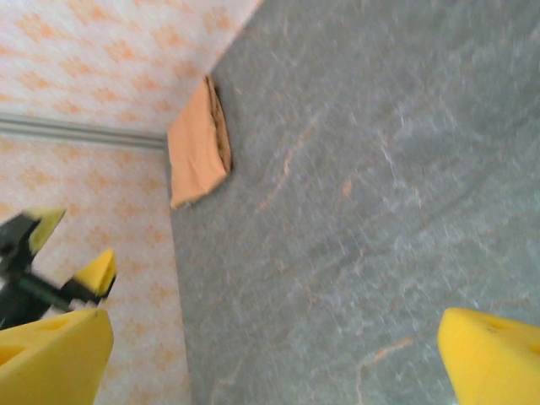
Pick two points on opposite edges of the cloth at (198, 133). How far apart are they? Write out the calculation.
True size ≈ 20.5 cm
Edge pixels: (197, 89), (201, 196)
Size in pixels = √((201 − 197)² + (196 − 89)²) = 107 px
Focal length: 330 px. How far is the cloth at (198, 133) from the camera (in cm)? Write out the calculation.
Depth = focal length × true size / size in pixels = 330 × 20.5 / 107 = 63.2 cm
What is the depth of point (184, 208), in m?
0.745
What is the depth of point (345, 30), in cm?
38.3
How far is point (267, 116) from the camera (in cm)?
50.0
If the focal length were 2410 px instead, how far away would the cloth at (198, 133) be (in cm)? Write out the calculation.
Depth = focal length × true size / size in pixels = 2410 × 20.5 / 107 = 461.7 cm
